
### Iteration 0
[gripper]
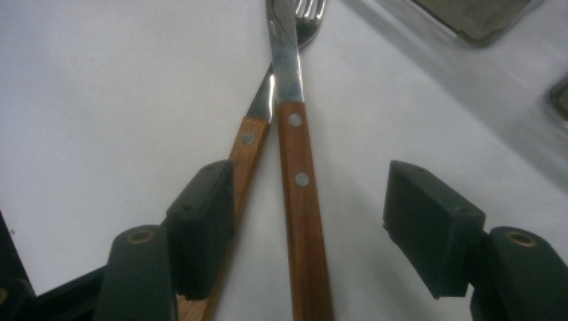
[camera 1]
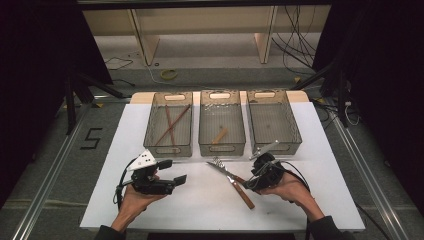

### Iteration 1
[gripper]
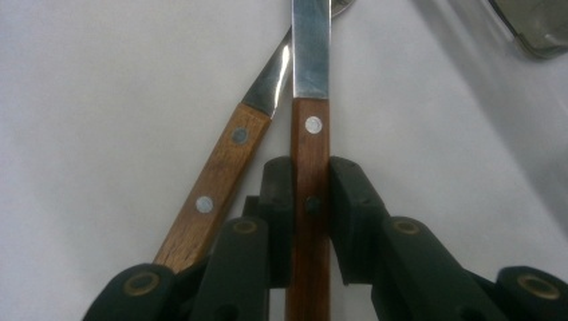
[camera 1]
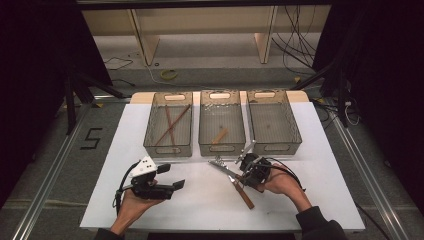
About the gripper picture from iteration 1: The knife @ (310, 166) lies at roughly 3.4 inches from the camera.
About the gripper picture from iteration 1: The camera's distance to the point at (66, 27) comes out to 4.7 inches.

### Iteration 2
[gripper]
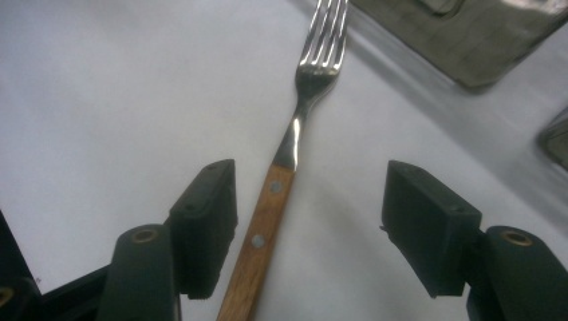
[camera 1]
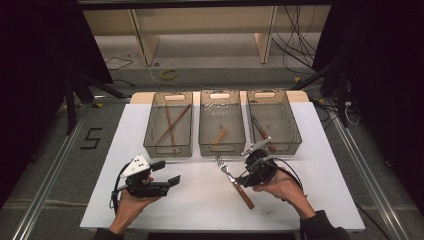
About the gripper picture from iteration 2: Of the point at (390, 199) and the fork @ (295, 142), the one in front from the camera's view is the point at (390, 199).
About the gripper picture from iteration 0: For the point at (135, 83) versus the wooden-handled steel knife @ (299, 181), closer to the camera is the wooden-handled steel knife @ (299, 181).
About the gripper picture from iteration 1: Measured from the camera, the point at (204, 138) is 4.5 inches away.
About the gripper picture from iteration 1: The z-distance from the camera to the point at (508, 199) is 4.3 inches.
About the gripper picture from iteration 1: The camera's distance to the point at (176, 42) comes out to 4.6 inches.
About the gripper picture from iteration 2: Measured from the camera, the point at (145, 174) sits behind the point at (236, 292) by 1.3 inches.
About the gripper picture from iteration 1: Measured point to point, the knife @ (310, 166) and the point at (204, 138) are 2.0 inches apart.
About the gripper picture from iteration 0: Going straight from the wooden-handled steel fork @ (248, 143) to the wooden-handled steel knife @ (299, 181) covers 1.1 inches.
